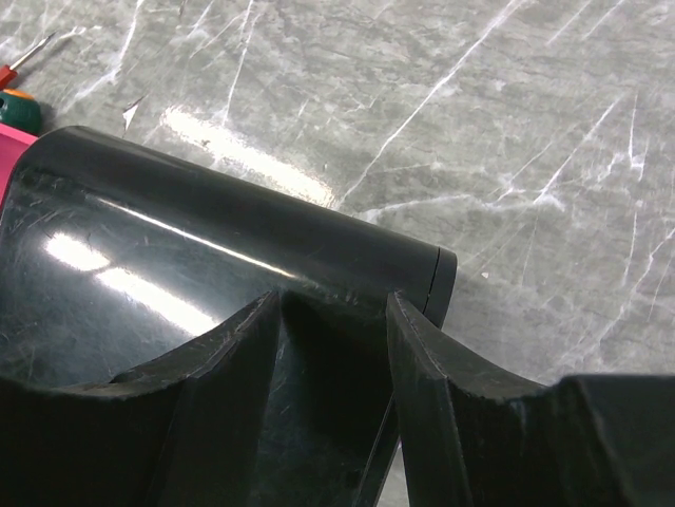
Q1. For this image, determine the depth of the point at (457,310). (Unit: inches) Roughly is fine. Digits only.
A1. 13

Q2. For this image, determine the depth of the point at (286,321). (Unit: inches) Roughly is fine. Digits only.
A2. 6

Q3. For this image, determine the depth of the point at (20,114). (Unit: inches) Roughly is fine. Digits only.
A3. 14

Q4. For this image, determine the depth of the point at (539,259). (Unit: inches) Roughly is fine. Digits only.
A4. 13

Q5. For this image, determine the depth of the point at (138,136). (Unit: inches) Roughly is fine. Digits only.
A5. 14

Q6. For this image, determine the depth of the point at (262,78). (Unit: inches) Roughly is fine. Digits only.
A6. 14

